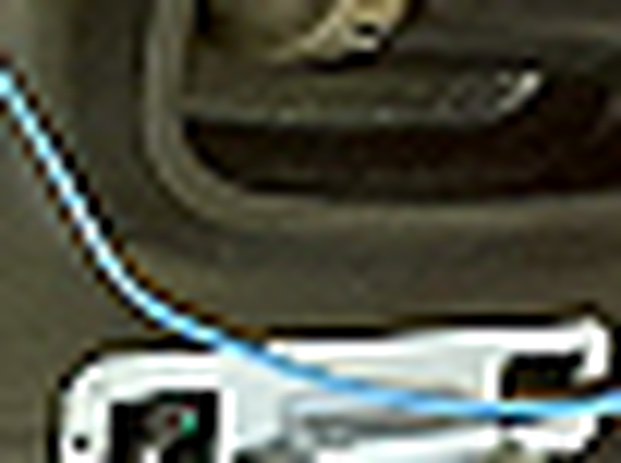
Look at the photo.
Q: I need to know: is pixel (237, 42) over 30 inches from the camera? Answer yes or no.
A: no
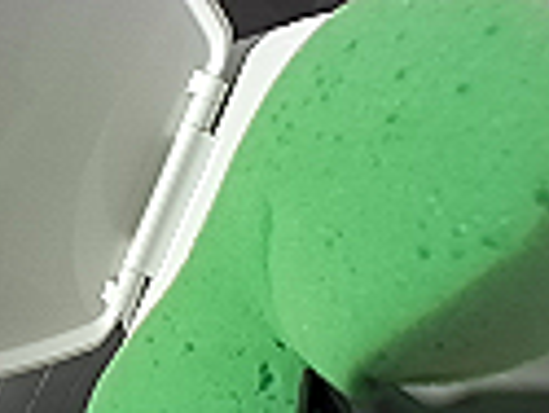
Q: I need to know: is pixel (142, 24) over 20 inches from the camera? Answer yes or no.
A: no
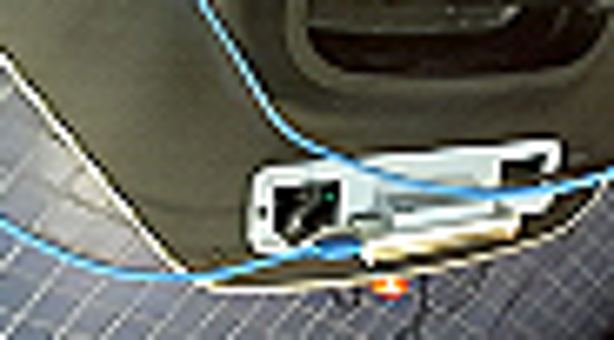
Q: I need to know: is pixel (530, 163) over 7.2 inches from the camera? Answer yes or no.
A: yes
